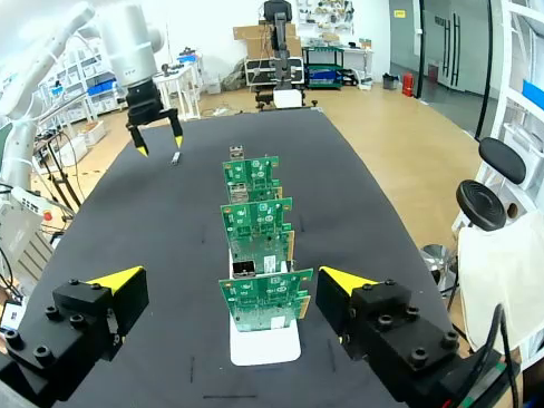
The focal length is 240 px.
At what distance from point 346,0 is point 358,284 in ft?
15.16

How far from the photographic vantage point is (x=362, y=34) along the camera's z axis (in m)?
3.22

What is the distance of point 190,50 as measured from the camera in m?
2.70

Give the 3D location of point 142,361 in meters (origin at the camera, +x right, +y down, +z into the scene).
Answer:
(-0.148, 0.198, 0.207)

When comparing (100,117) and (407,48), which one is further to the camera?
(100,117)

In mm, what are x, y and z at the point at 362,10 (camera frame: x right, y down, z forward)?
(1798, -3377, 2919)

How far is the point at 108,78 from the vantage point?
314.0cm

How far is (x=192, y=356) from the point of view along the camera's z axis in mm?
223

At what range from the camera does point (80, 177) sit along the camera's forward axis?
6.361 feet

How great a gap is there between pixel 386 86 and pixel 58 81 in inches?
219.21

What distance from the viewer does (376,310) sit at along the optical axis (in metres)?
0.07

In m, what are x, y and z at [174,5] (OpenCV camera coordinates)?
(-1.390, -3.077, 2.416)

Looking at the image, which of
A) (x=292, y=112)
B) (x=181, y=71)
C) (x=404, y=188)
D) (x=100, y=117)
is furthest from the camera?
(x=100, y=117)

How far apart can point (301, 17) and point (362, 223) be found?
402.4 centimetres

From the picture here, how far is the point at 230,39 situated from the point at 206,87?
35.17 inches

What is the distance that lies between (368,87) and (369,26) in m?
1.27

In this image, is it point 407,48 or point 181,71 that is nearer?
point 181,71

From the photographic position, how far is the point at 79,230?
0.38 m

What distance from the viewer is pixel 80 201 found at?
1.63m

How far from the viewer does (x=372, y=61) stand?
359.7 centimetres

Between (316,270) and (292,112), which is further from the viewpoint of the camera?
(292,112)

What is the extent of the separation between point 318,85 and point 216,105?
5.549ft

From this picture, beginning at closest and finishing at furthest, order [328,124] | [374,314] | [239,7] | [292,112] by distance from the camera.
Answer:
1. [374,314]
2. [328,124]
3. [292,112]
4. [239,7]
